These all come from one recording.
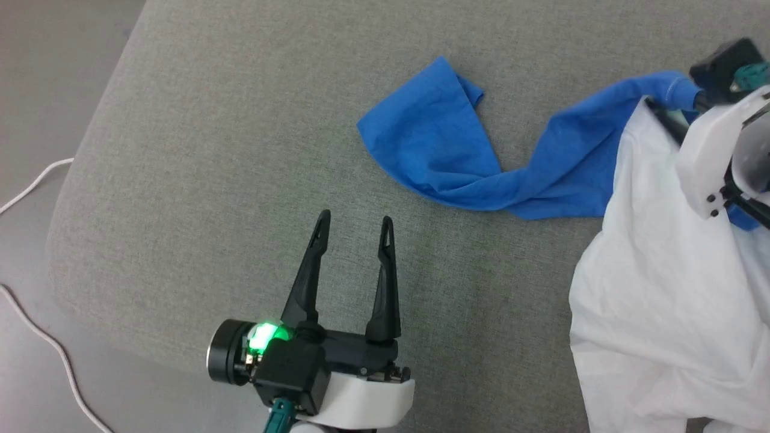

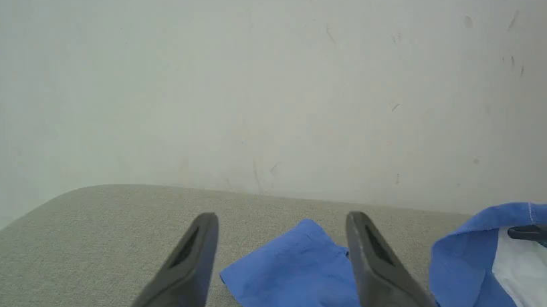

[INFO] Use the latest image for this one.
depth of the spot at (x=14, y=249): 36.9 cm
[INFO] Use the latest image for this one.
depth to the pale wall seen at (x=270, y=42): 54.8 cm
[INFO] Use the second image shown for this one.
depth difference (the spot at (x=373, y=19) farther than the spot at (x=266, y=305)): 24.7 cm
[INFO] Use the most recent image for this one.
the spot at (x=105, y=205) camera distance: 46.2 cm
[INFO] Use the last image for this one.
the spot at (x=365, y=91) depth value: 54.6 cm
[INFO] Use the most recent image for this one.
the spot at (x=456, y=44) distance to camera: 49.5 cm
